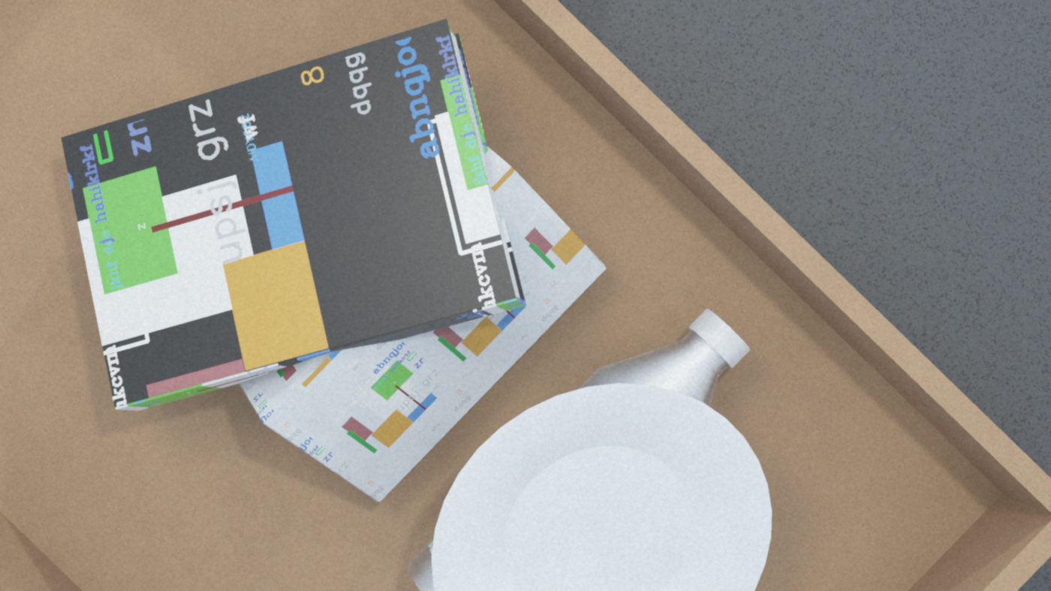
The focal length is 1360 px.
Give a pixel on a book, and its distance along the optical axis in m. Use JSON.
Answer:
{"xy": [290, 218], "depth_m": 0.644}

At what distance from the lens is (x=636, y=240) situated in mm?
722

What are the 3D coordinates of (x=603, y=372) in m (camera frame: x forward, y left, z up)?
(0.678, -0.039, -0.038)

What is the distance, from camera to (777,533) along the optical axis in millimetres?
723

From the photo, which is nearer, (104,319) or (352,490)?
(104,319)

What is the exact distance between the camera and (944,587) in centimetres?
68.9

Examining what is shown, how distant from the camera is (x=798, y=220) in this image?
72.5cm

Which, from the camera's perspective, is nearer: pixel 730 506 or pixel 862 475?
pixel 730 506

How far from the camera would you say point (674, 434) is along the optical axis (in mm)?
637

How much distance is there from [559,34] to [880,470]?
0.940ft

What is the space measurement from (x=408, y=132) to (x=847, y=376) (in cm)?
26.9

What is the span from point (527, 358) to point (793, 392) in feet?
0.467

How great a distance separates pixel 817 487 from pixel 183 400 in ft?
1.112

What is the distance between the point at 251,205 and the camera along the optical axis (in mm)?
648

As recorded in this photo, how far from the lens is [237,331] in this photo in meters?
0.643

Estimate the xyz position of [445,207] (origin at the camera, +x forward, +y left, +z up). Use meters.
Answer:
(0.630, 0.037, 0.041)

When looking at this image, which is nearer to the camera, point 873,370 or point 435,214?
point 435,214

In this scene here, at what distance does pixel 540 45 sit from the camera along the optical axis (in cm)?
72.1
